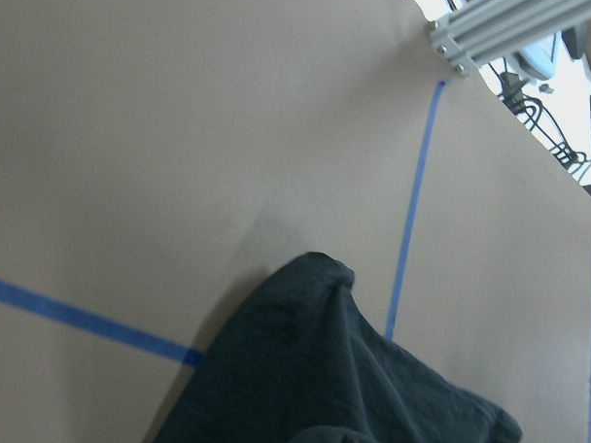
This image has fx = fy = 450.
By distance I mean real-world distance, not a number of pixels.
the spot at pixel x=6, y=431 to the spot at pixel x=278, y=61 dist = 30 cm
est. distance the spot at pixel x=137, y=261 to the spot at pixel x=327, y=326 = 13 cm
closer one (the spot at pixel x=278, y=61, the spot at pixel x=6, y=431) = the spot at pixel x=6, y=431
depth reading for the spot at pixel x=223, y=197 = 32 cm
